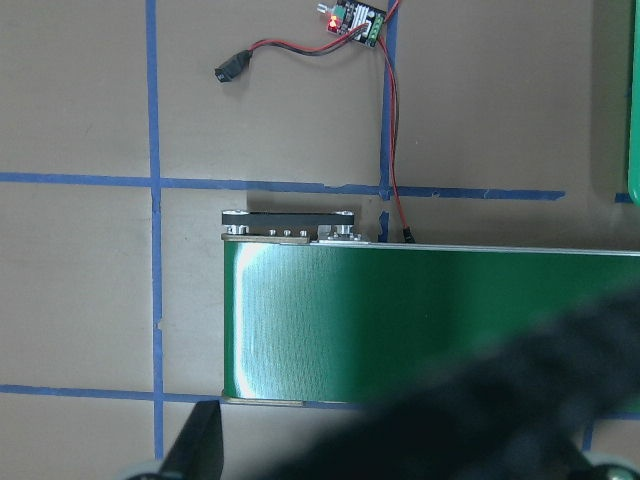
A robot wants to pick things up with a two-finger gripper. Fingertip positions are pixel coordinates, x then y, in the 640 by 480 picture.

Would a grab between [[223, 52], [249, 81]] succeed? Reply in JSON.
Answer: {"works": true}

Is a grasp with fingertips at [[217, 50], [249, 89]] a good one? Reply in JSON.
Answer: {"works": true}

